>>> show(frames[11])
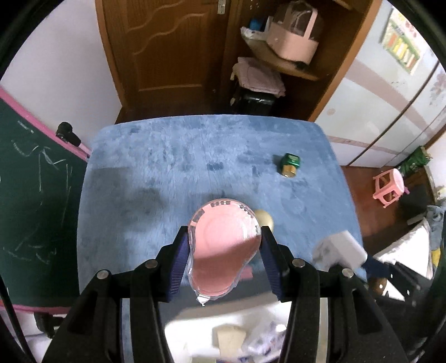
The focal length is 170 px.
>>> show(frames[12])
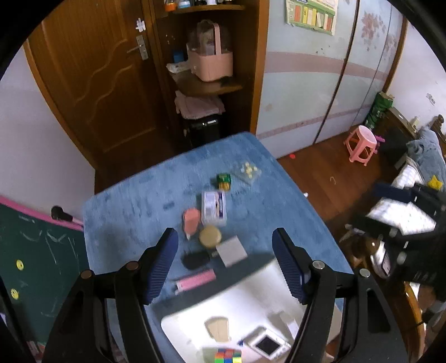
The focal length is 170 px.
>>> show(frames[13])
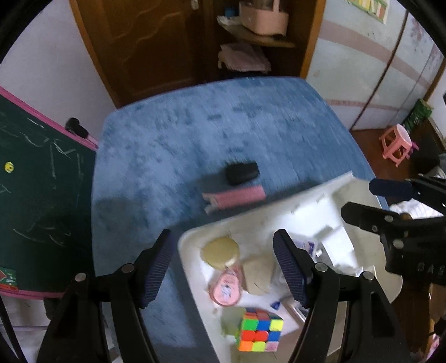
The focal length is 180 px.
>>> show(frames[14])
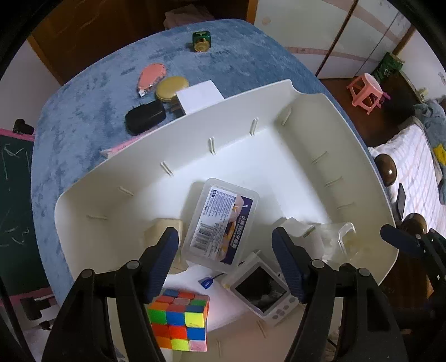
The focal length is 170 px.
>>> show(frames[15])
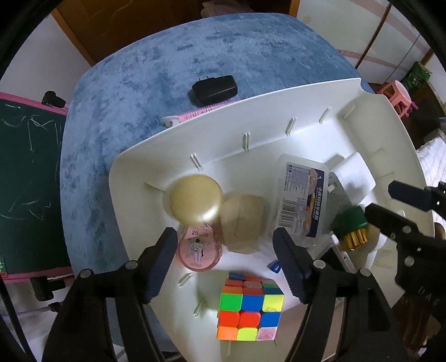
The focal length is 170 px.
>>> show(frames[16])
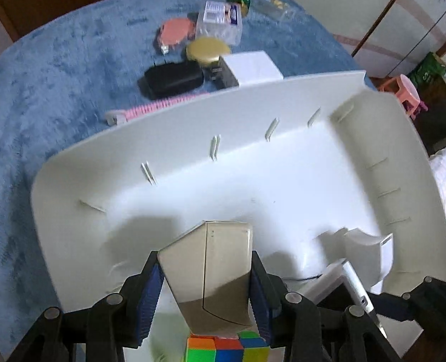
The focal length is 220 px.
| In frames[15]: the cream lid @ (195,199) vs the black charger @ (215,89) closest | the cream lid |
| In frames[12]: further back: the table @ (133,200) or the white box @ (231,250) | the table |
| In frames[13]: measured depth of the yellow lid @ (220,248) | 247 millimetres |
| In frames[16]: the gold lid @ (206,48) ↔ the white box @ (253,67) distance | 64 millimetres |
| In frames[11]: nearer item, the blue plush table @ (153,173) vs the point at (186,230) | the point at (186,230) |
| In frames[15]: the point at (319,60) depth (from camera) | 230 millimetres |
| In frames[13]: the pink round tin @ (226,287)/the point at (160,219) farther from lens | the point at (160,219) |
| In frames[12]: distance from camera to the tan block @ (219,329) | 268 millimetres |
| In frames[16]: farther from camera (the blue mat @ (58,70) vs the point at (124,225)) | the blue mat @ (58,70) |
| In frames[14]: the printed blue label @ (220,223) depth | 161 millimetres |
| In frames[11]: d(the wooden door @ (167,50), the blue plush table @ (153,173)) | 1042 millimetres |
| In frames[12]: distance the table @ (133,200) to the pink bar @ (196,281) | 288 millimetres |
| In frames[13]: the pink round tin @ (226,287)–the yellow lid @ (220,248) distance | 61 millimetres |
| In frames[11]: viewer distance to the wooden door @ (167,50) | 832 millimetres |
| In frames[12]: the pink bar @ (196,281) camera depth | 331 millimetres |
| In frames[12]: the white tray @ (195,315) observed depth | 302 millimetres |
